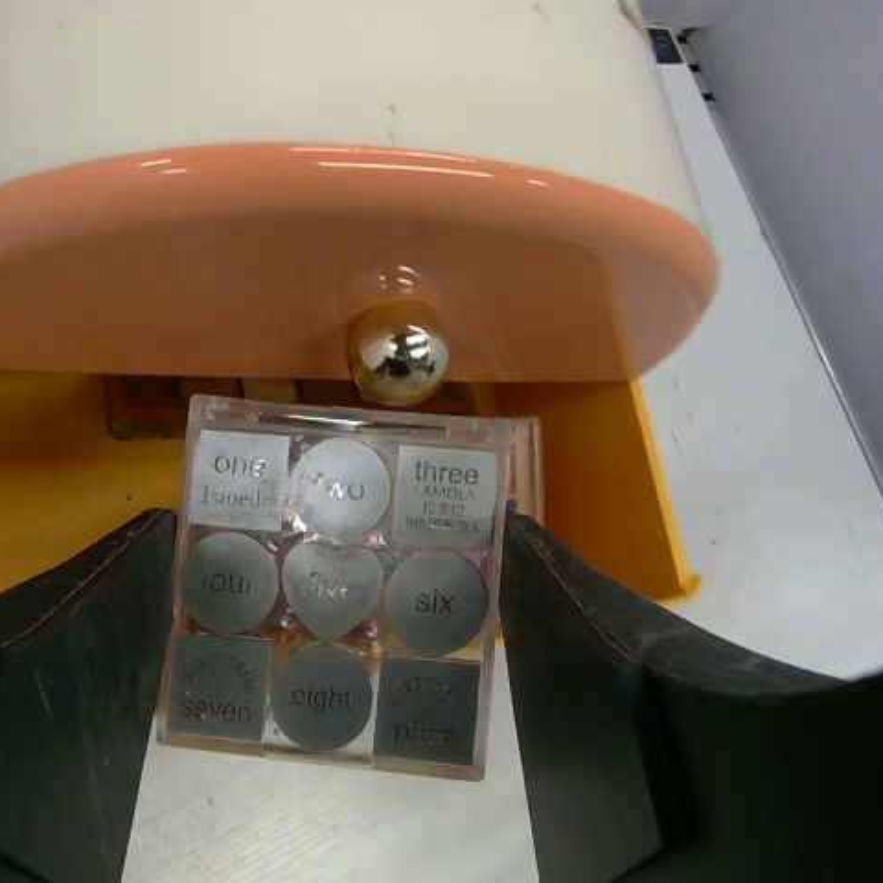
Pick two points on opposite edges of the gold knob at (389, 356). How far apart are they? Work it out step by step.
Real size ≈ 2.1 cm
Edge pixels: (351, 367), (445, 341)
Size in pixels = √((445 - 351)² + (367 - 341)²) = 98 px
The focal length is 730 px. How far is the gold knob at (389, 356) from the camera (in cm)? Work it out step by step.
Depth = focal length × real size / size in pixels = 730 × 2.1 / 98 = 15.6 cm
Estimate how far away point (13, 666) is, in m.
0.079
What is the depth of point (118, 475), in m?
0.231
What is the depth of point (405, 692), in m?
0.136
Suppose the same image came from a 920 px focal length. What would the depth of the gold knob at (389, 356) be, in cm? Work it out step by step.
Depth = focal length × real size / size in pixels = 920 × 2.1 / 98 = 19.7 cm
